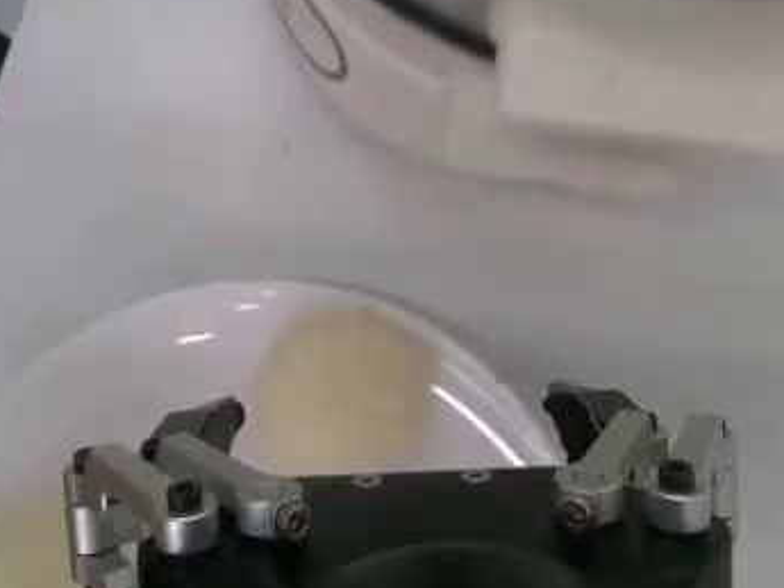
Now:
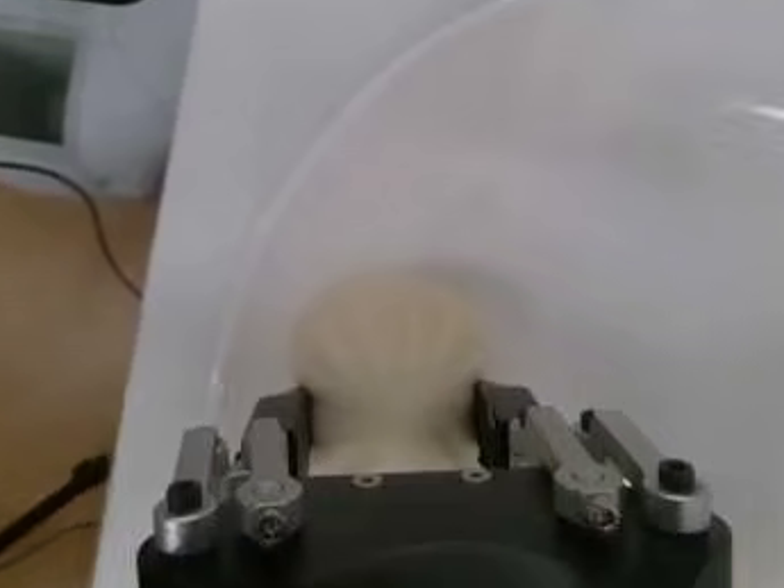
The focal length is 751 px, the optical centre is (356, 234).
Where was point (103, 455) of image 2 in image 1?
out of view
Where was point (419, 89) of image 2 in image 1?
[88, 348]
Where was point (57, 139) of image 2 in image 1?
out of view
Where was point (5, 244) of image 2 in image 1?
out of view
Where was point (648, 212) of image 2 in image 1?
[265, 444]
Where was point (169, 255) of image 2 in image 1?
out of view
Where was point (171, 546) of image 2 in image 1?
on the gripper
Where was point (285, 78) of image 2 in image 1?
out of view
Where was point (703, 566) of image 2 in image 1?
on the gripper
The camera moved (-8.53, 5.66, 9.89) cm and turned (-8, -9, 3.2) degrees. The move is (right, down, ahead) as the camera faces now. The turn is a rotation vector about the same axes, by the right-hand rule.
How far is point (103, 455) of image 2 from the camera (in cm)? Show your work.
In image 1: out of view, so can't triangulate
Depth ≈ 101.9 cm
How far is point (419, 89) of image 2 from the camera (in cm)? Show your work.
In image 1: (88, 348)
Lens distortion: small
Without the rotation = (88, 348) rotated by (8, 9, -3.2) degrees = (221, 250)
Shift in x = 221 − 419 = -198 px
Pixels from centre = 221 − 356 = -135 px
Depth = (focal length × move right − pixels from centre × move ahead) ÷ shift = (751 × (-8.53) − (-135) × 9.89) ÷ (-198) = (-6406.03 − (-1335.15)) ÷ (-198) = -5070.88 ÷ (-198) = 25.6 cm
